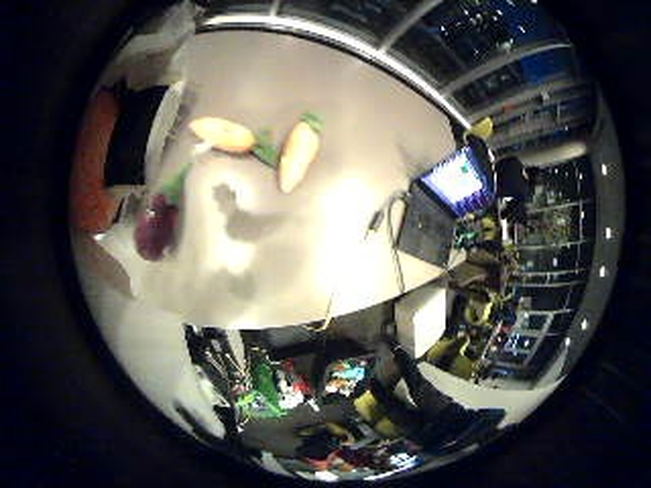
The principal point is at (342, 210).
more distant of the point at (395, 303) / the point at (251, 190): the point at (395, 303)
depth reading for the point at (247, 308): 10 inches
depth of the point at (458, 295): 73 inches
the point at (247, 308) ↔ the point at (416, 149) distance: 30 inches
